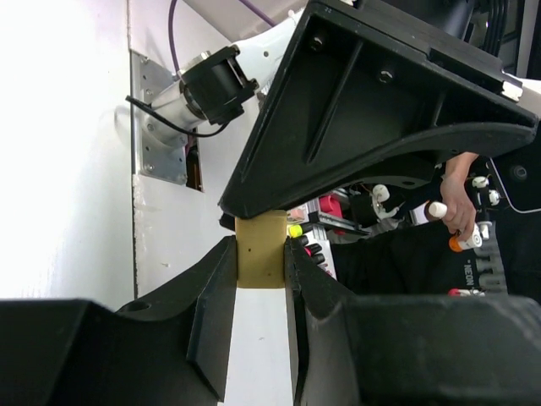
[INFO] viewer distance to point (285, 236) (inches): 5
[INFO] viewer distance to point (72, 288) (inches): 13
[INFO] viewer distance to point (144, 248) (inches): 17
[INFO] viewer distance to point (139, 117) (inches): 19
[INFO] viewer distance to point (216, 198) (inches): 22
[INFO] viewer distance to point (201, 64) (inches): 16
